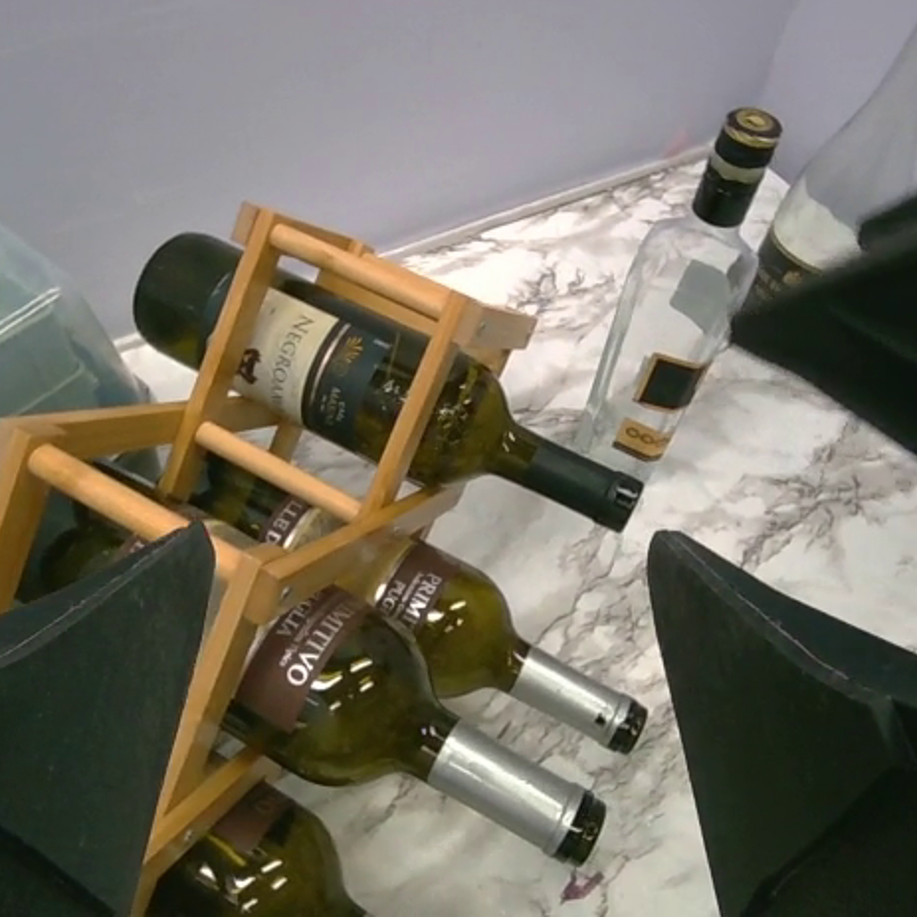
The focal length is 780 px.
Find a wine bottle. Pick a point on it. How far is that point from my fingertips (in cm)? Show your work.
Where the fingertips would meet: pixel (428, 549), depth ≈ 14.9 cm
Wine bottle: pixel (860, 173), depth ≈ 53.7 cm
Ahead = object depth - fingertip depth = 53.7 - 14.9 = 38.8 cm
Right of the fingertips ≈ 28.3 cm
Down from the fingertips ≈ -21.3 cm
Straight-line distance = √(ahead² + right² + down²) = √(38.8² + 28.3² + (-21.3)²) = 52.5 cm
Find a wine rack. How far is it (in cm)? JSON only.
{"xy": [36, 452], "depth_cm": 28.9}
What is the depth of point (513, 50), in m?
0.638
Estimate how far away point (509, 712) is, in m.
0.482
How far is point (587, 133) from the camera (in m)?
0.760
